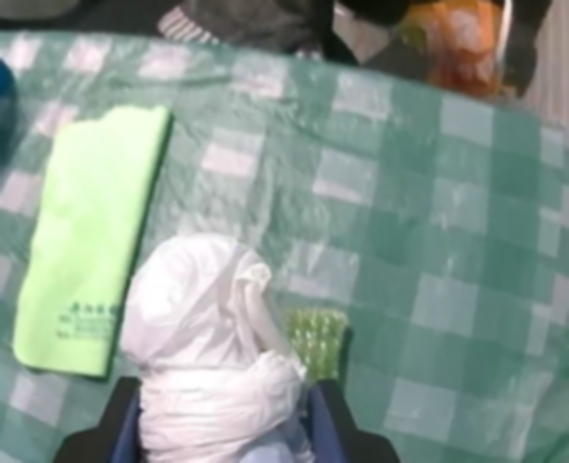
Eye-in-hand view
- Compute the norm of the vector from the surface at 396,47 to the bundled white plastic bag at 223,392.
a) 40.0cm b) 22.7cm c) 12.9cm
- a) 40.0cm
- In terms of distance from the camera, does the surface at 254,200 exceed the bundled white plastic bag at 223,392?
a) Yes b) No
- a) Yes
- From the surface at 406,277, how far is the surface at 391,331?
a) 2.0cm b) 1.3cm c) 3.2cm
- c) 3.2cm
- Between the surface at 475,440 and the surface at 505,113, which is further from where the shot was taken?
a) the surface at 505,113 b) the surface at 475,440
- a) the surface at 505,113
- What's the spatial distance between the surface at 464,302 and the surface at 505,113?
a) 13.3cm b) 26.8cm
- a) 13.3cm
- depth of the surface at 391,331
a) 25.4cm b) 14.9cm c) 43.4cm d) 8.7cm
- a) 25.4cm
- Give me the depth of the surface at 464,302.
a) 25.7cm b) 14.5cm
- a) 25.7cm
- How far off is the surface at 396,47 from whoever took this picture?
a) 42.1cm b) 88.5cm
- a) 42.1cm
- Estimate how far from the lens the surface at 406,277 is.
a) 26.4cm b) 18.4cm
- a) 26.4cm
